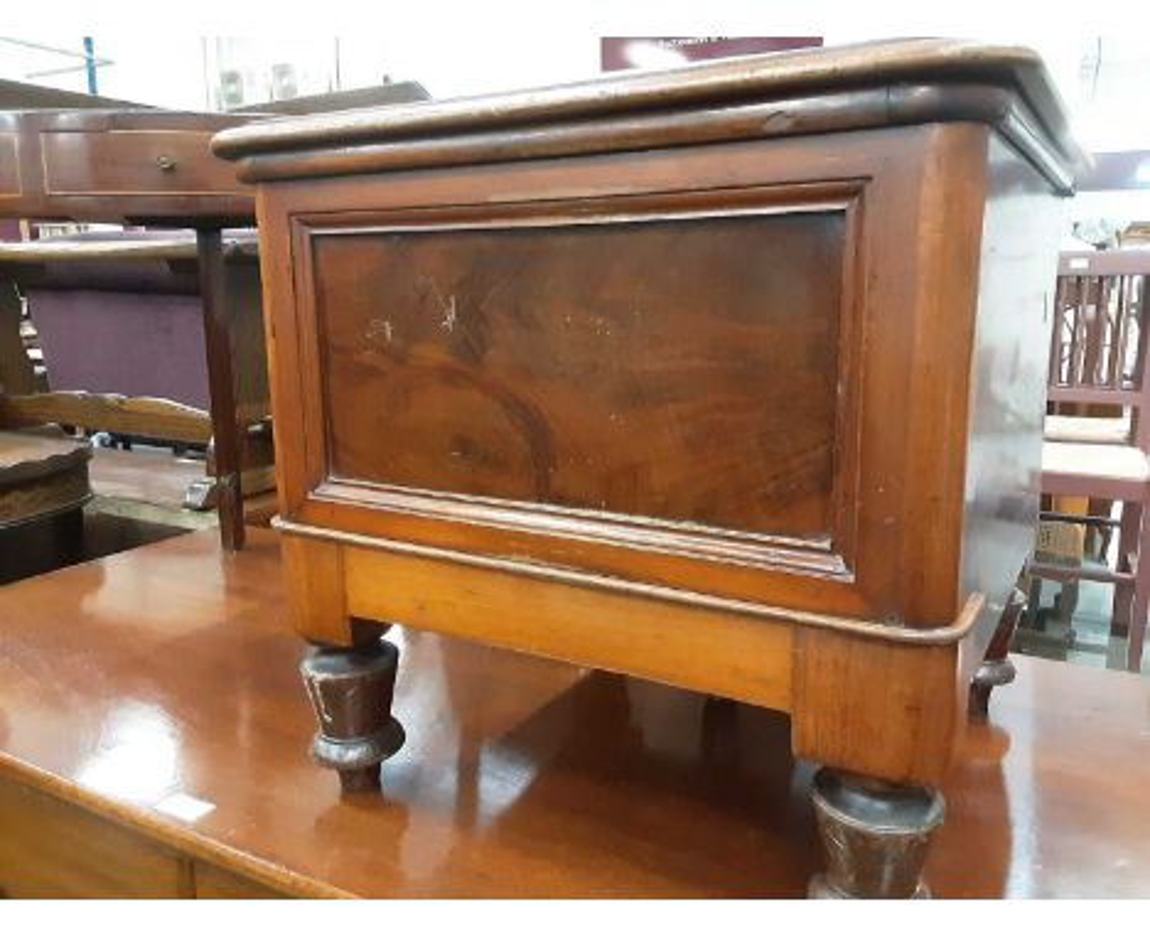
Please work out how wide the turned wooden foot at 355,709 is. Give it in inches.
2.3 in
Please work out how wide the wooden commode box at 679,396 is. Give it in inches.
19.3 in
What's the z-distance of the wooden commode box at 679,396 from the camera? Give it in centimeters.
90.4 cm
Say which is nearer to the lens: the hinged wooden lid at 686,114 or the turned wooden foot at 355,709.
the hinged wooden lid
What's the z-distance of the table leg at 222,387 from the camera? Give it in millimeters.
1852 mm
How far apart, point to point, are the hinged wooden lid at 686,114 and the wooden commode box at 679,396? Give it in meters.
0.174 m
